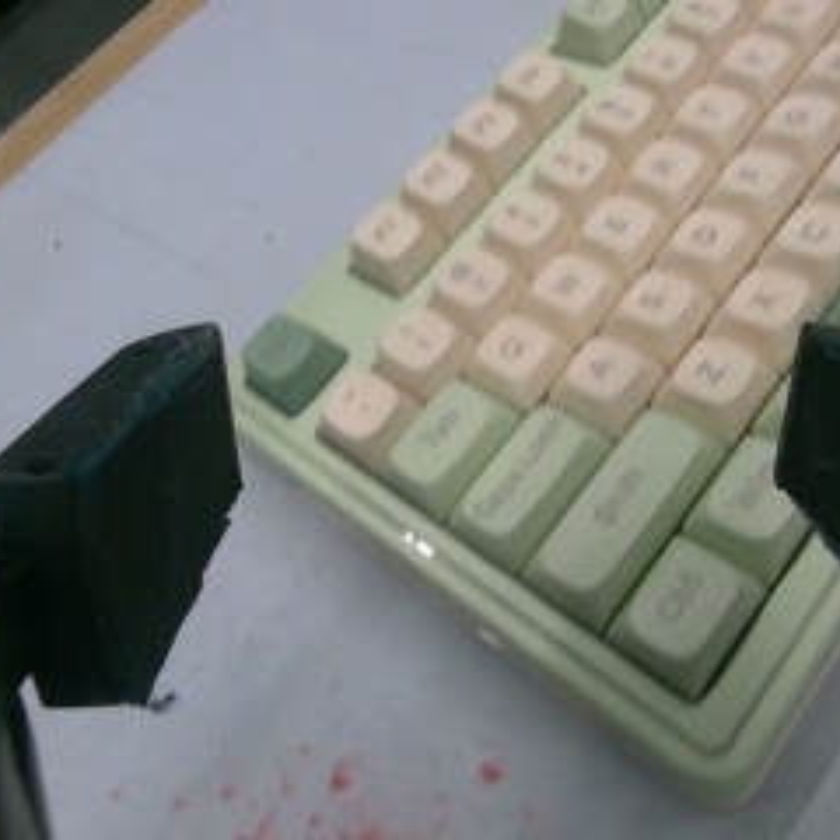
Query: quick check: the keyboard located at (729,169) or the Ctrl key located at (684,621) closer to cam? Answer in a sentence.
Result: Comparing the keyboard located at (729,169) with the Ctrl key located at (684,621), the nearer to the camera is the Ctrl key.
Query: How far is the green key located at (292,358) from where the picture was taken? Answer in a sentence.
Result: The green key located at (292,358) appears at a camera distance of 169 millimetres.
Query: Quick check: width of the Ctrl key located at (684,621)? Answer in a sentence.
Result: From the image, the width of the Ctrl key located at (684,621) is estimated at 17 millimetres.
